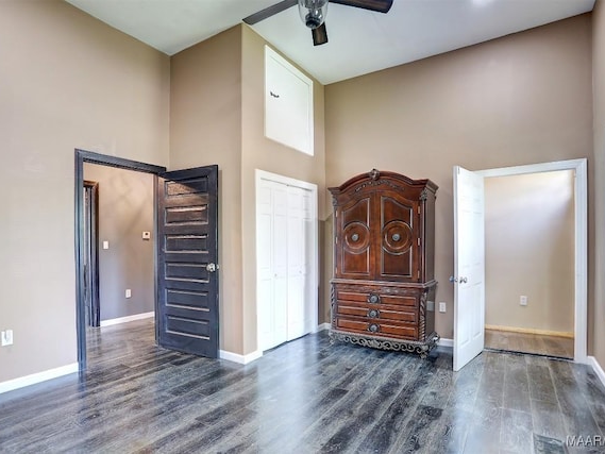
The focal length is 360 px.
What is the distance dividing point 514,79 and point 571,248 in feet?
7.53

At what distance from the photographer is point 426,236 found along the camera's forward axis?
408 cm

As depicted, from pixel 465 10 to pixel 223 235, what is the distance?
11.0ft

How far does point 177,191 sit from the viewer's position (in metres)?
4.19

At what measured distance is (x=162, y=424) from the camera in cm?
250

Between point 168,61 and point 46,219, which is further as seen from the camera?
point 168,61

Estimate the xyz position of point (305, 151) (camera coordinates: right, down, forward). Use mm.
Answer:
(40, -1027, 4905)

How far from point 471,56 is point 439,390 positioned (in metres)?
3.69

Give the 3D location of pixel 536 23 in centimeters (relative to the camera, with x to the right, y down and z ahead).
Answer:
(248, -216, 389)

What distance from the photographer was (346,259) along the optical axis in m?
4.36

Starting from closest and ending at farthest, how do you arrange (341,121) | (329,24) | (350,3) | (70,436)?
(70,436) < (350,3) < (329,24) < (341,121)

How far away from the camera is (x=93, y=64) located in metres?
3.64

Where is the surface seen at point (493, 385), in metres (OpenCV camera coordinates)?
(1.68, 1.39, 3.21)

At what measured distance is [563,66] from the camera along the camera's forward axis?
3849 mm

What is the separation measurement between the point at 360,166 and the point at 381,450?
3.57 metres

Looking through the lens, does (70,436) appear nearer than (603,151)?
Yes

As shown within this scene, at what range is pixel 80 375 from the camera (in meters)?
3.35

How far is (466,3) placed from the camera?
3.52 m

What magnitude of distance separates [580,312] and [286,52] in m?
4.32

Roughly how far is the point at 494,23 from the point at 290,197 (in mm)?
2919

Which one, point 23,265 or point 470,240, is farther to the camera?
point 470,240

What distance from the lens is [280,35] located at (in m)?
4.07

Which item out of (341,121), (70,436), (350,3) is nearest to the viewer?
(70,436)
